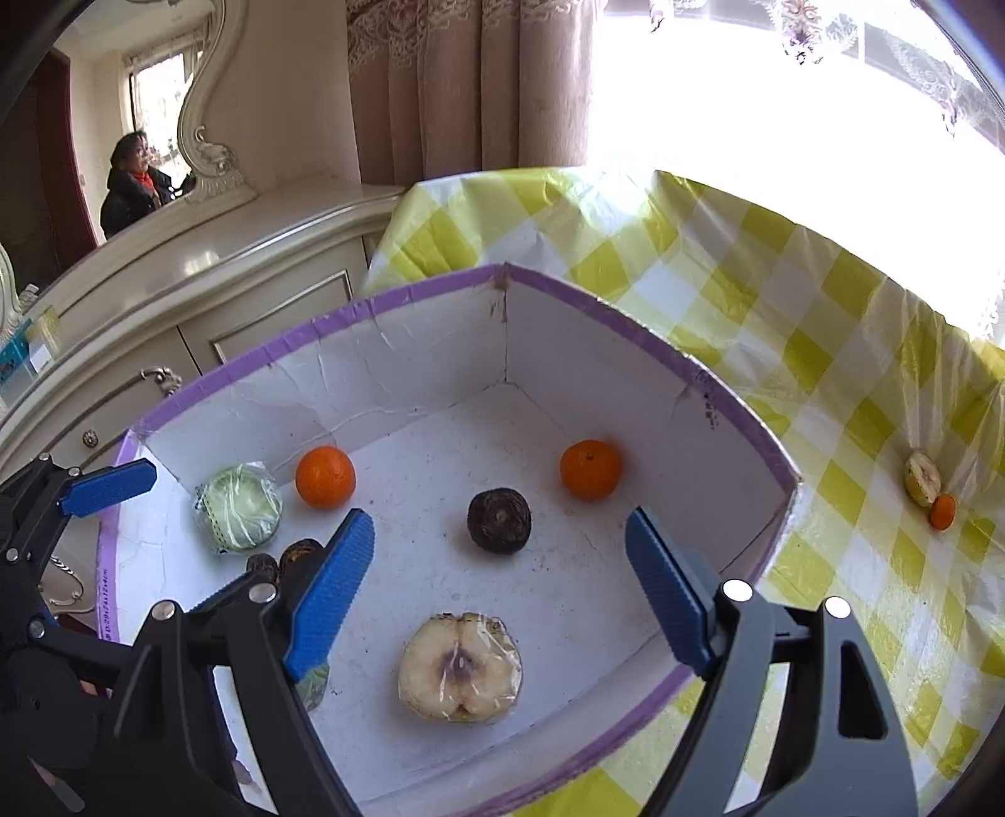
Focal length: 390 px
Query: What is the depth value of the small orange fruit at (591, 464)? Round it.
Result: About 25 centimetres
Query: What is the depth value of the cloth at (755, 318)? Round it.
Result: About 35 centimetres
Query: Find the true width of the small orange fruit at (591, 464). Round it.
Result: About 4 centimetres
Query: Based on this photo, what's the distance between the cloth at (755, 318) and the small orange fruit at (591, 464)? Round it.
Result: About 28 centimetres
